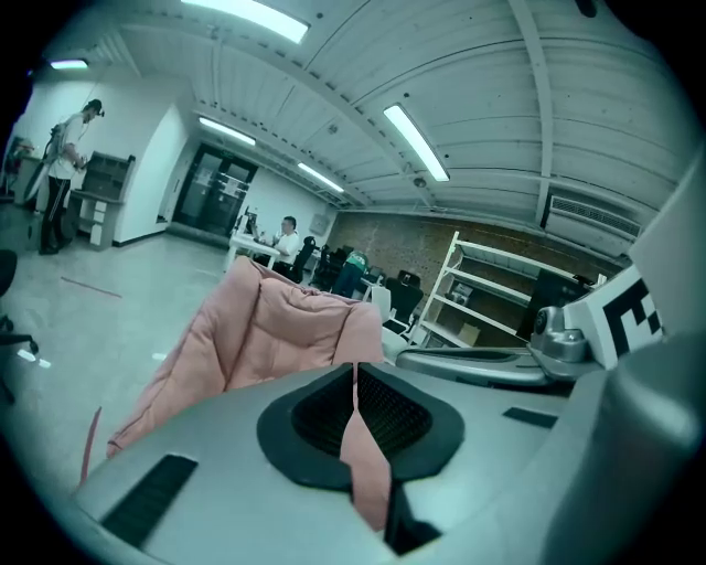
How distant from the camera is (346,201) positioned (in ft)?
15.89

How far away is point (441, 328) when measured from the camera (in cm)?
236.7

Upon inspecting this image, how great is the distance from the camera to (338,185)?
361.2 cm

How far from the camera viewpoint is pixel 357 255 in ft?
9.49

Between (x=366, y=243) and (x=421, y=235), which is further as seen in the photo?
(x=366, y=243)

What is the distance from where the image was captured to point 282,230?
232.1 centimetres

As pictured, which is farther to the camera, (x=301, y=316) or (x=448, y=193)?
(x=448, y=193)

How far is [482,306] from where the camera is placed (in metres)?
2.18

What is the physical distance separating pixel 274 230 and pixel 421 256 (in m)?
4.11

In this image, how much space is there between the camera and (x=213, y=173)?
324.3 cm

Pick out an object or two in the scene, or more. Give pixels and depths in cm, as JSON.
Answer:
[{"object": "pink chair", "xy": [276, 330], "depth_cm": 56.8}]

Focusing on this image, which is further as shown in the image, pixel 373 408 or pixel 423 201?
pixel 423 201

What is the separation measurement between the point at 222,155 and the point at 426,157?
510.9 centimetres

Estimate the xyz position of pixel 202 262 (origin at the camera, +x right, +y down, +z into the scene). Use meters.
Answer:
(-3.318, -0.430, 2.883)

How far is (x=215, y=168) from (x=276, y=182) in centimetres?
179.3

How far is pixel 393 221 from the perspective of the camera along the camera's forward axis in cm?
388.0

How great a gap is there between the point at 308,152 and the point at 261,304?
395.2 cm

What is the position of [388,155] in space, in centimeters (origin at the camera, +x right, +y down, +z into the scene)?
(50.9, -189.6, 211.6)
